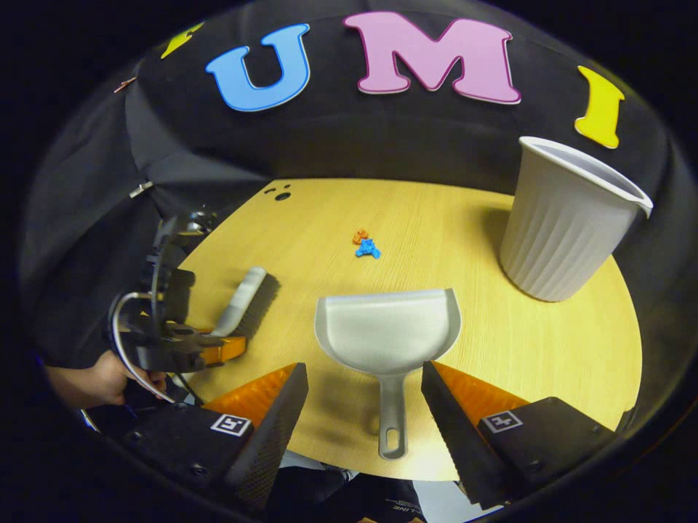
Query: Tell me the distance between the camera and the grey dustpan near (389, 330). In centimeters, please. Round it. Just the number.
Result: 31
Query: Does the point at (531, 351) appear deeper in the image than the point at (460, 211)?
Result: no
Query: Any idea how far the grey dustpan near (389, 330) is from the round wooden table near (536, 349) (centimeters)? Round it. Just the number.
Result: 23
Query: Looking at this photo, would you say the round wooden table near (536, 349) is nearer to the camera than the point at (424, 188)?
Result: yes
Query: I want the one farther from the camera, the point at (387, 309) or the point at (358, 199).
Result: point at (358, 199)
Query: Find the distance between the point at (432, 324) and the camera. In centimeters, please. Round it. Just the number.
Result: 30
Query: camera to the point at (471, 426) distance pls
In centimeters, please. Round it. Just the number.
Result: 6
